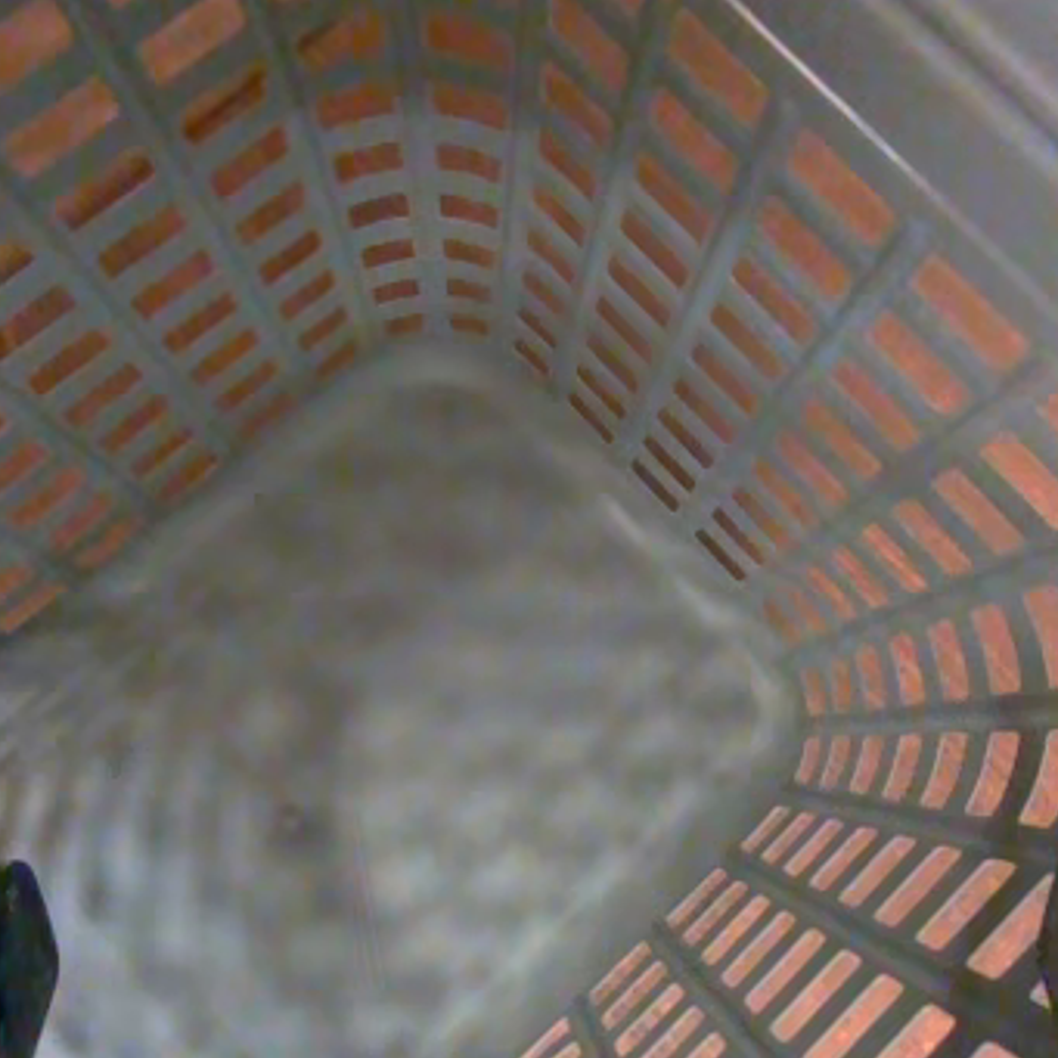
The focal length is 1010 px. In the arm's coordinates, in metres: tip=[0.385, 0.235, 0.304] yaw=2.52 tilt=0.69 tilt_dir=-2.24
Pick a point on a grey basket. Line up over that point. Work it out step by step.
Grey basket: at (895, 417)
Spot straight below the gripper: (522, 825)
Error right in the image ~ 0.084 m
Error up in the image ~ 0.096 m
Image right, in the arm's axes = (cos(yaw), sin(yaw)) = (cos(2.52), sin(2.52)) = (-0.813, 0.582)
Image up, in the arm's axes = (-sin(yaw), cos(yaw)) = (-0.582, -0.813)
Move = error right * image right + error up * image up = 0.084 * (-0.813, 0.582) + 0.096 * (-0.582, -0.813) = (-0.124, -0.029) m
Goal = tip + move = (0.385, 0.235) + (-0.124, -0.029) = (0.261, 0.206) m
Length of the move = sqrt((-0.124)**2 + (-0.029)**2) = 0.127 m
Already lined up (within 0.02 m)? 0.127 >= 0.02, so no
